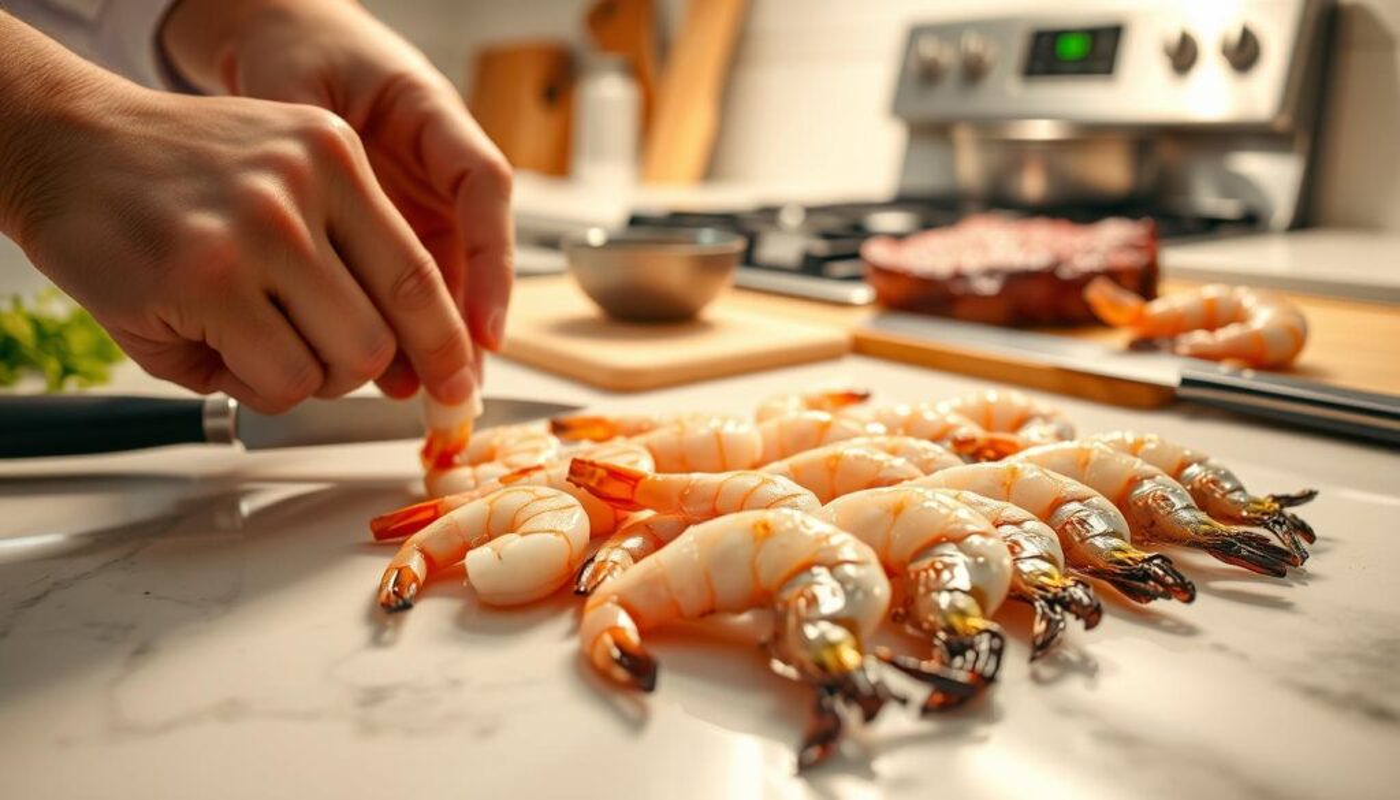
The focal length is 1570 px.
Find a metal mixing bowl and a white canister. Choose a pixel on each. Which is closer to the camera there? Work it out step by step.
Metal mixing bowl: at (652, 270), depth ≈ 112.4 cm
White canister: at (606, 122), depth ≈ 203.8 cm
Comparison: 112.4 < 203.8
Closer to the camera: metal mixing bowl
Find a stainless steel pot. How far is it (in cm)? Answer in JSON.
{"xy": [1052, 164], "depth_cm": 158.9}
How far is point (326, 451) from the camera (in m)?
0.89
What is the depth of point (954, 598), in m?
0.63
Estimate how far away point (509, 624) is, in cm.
67.7
